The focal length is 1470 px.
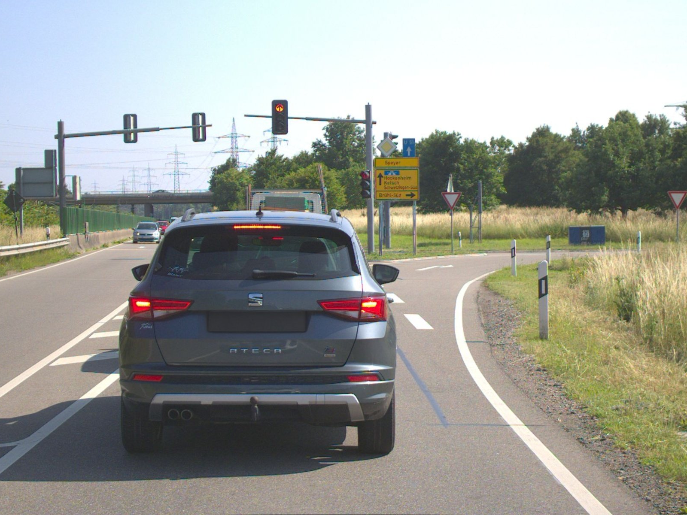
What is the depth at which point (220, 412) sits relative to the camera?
8830mm

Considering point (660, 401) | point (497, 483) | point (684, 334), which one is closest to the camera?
point (497, 483)

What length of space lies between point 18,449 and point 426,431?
2.99 m

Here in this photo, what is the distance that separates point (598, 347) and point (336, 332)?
30.5 feet

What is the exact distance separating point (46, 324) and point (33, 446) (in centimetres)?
1185

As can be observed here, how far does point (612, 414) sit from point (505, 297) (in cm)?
1869

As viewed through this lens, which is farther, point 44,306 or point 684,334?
point 44,306

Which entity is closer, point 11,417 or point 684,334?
point 11,417

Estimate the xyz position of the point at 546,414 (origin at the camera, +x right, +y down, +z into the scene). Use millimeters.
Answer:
(1657, 1272, 12027)

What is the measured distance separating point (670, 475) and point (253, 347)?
2716mm

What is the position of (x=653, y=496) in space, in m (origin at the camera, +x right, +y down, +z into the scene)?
(1.83, 1.40, 8.71)

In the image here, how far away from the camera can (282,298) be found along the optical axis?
8951 millimetres

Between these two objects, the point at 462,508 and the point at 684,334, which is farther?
the point at 684,334

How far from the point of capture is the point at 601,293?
94.8ft

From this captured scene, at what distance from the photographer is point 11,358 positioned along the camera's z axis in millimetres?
16297

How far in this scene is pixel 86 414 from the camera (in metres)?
11.7

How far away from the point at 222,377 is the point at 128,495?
1044 millimetres

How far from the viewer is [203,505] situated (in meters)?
8.21

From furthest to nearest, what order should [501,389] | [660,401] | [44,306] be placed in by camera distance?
[44,306], [501,389], [660,401]

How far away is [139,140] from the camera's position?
7058 cm

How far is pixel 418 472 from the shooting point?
30.0 ft

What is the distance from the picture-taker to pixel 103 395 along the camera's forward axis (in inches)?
511

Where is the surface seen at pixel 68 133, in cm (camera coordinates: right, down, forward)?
(-1306, -585, 6982)
